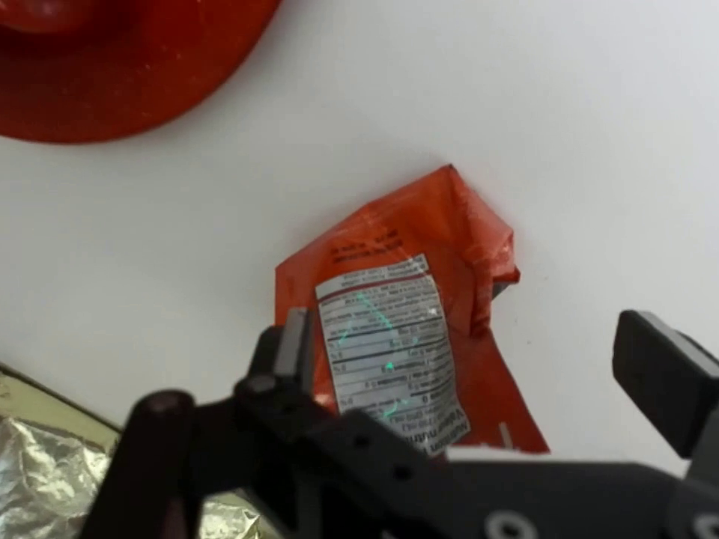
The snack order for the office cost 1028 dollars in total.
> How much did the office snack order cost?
The office snack order cost 1028 dollars.
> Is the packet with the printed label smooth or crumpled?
Crumpled.
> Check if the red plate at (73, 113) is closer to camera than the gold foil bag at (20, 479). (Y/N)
Y.
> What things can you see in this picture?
I can see a red-orange packet with a nutrition label, part of a round red object, some shiny foil packaging and black gripper parts on a white surface.
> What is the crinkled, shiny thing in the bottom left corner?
It looks like a piece of gold and silver foil packaging.
